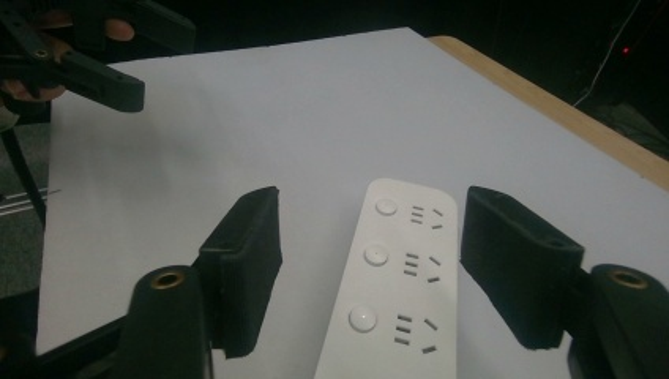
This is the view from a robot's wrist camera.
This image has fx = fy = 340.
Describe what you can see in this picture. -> A white power strip with three sets of sockets and round buttons lies on a pale table, between the two dark jaws of a gripper. Part of another dark device and some fingers are visible at the top left. The background is dark, and a wooden edge runs along the right side of the table.
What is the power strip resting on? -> A flat, pale tabletop
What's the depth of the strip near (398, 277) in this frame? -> ~8.1 in
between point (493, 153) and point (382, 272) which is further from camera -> point (493, 153)
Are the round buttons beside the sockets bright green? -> No, the round buttons are white.
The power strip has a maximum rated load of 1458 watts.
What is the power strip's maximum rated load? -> The power strip's maximum rated load is 1458 watts.
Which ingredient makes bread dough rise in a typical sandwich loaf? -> Yeast
